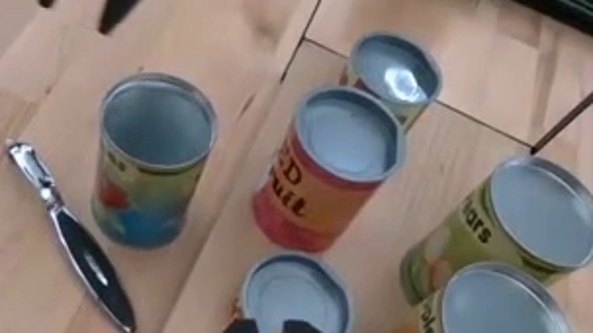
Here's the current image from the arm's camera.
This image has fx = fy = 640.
If a robot that mixes up left and right were told to grab the one on the left in this view, which of the silver-topped can seen at [390, 71] or the pale-blue-topped can seen at [159, 122] would it grab?
The silver-topped can.
If a scanner swept across the photo starting from its right edge, which would it reach first, the pale-blue-topped can seen at [159, 122] or the silver-topped can seen at [390, 71]?
The silver-topped can.
